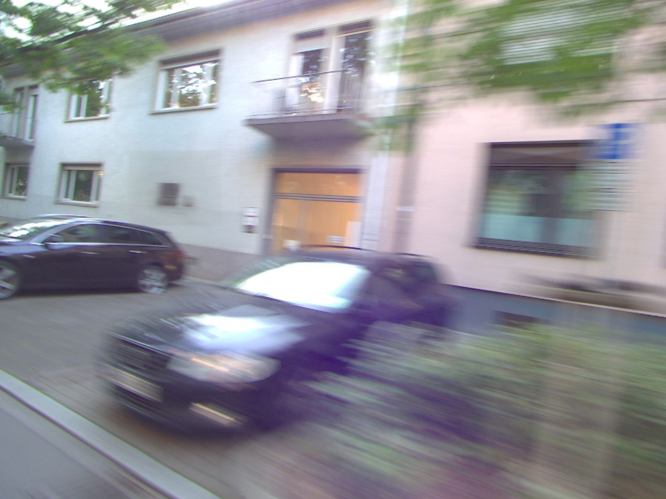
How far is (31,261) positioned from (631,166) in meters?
8.55

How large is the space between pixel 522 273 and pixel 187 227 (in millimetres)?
9460

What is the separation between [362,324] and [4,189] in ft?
73.7

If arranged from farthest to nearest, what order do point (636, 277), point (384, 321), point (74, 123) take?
point (74, 123) > point (636, 277) > point (384, 321)

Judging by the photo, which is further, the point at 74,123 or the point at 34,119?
the point at 34,119

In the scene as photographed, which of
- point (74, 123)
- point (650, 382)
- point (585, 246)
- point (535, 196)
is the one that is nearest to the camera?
point (650, 382)

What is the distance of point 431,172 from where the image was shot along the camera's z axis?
28.9 feet

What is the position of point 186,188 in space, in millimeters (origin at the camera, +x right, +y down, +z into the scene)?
(-4665, -1864, 14164)

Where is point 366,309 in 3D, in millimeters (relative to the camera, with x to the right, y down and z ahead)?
(324, 555, 4103)

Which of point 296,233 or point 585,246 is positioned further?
point 296,233

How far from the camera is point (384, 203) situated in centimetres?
946

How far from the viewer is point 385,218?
365 inches

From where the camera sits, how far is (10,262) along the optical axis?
759cm

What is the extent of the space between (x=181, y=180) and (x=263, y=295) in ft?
36.3

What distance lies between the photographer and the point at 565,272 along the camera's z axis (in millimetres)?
7315

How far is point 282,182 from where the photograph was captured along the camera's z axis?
1204 cm

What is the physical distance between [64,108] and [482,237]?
56.1ft

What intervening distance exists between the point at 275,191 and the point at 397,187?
12.4 feet

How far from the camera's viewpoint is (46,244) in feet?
25.4

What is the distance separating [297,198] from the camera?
11.3 metres

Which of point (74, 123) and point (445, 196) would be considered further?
point (74, 123)

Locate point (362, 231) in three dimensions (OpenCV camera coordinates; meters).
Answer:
(0.67, -0.39, 9.74)

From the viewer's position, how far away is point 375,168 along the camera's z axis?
9.67 m
